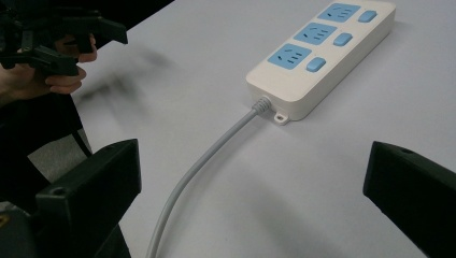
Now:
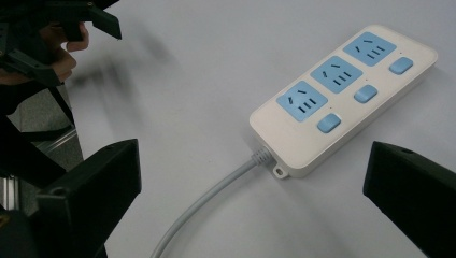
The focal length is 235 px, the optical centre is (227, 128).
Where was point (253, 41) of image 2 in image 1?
[241, 37]
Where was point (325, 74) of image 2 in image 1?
[306, 35]
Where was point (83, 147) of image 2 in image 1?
[92, 146]
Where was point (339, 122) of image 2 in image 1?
[324, 62]
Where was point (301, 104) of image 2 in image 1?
[289, 58]
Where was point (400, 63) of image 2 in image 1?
[366, 15]
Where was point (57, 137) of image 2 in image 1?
hidden
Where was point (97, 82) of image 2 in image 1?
[104, 93]
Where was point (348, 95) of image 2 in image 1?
[328, 43]
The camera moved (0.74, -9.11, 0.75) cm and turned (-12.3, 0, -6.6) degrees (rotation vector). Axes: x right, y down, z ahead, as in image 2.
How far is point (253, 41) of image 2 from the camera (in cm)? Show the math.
Same point in image 1: (241, 37)
Lens distortion: small
Corrected for the turn = (241, 37) rotated by (12.3, 0, 6.6) degrees = (257, -25)
Disparity in y = -25 - 41 = -66 px
Pixels from centre = -25 - 128 = -153 px
Depth = (focal length * move down - pixels from centre * move ahead) / disparity = (235 * (-9.11) - (-153) * 0.75) / (-66) = (-2140.85 - (-114.75)) / (-66) = -2026.1 / (-66) = 30.7 cm
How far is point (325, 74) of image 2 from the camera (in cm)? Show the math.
Same point in image 1: (306, 35)
Lens distortion: small
Corrected for the turn = (306, 35) rotated by (12.3, 0, 6.6) degrees = (330, -18)
Disparity in y = -18 - 74 = -92 px
Pixels from centre = -18 - 128 = -146 px
Depth = (focal length * move down - pixels from centre * move ahead) / disparity = (235 * (-9.11) - (-146) * 0.75) / (-92) = (-2140.85 - (-109.5)) / (-92) = -2031.35 / (-92) = 22.1 cm
